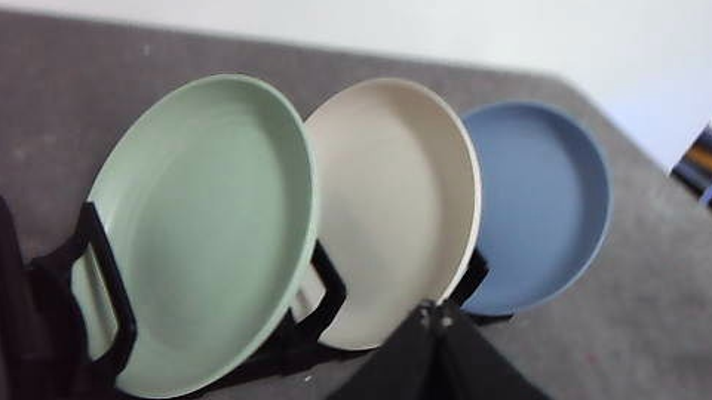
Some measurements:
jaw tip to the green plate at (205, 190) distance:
346 millimetres.
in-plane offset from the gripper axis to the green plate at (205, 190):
151 millimetres left, then 85 millimetres down.
